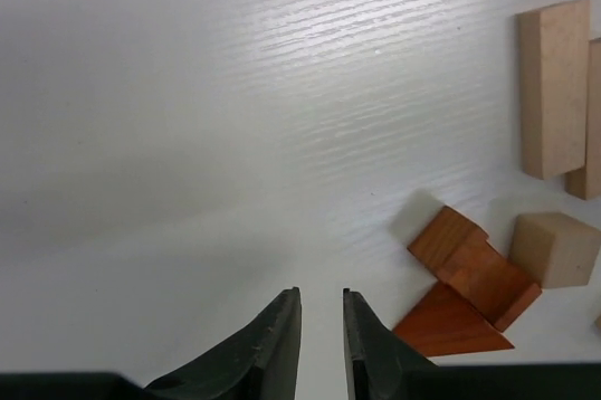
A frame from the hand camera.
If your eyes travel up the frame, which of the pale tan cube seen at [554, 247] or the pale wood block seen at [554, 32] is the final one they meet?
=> the pale wood block
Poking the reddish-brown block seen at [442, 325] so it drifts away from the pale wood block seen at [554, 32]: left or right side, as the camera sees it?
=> right
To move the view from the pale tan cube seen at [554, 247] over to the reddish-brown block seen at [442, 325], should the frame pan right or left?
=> left
